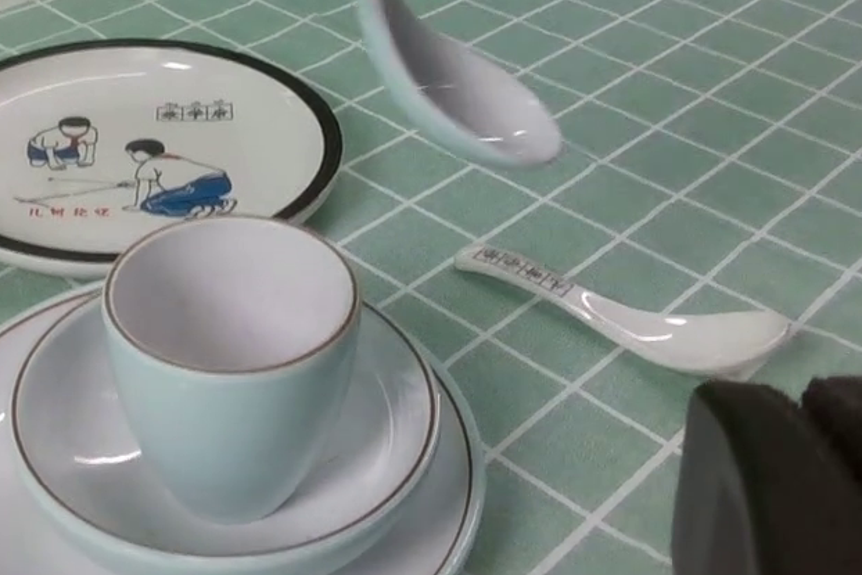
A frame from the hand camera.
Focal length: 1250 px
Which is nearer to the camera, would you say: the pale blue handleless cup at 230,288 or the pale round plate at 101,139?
The pale blue handleless cup
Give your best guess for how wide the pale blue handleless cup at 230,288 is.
6.6 centimeters
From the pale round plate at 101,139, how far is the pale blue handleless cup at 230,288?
21.4 centimeters
